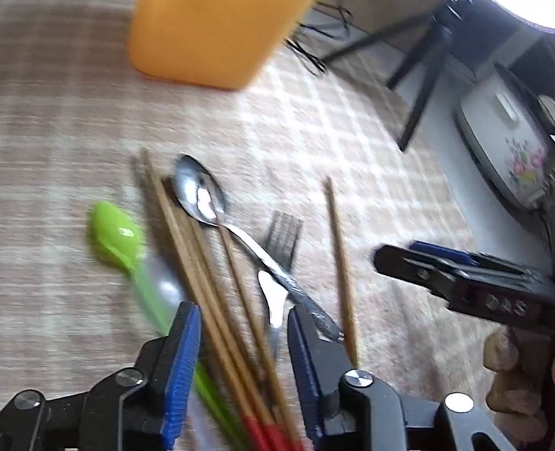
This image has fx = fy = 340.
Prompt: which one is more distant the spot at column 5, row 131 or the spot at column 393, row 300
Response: the spot at column 393, row 300

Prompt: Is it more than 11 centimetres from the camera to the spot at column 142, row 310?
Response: yes

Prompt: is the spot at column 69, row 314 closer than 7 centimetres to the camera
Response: no

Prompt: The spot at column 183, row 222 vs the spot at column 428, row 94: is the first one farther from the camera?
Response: no

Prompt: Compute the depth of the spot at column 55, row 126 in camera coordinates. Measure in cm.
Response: approx. 18.9 centimetres

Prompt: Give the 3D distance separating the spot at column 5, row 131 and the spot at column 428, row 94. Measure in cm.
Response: approx. 41.0 centimetres

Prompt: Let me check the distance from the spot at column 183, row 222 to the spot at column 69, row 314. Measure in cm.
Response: approx. 8.9 centimetres

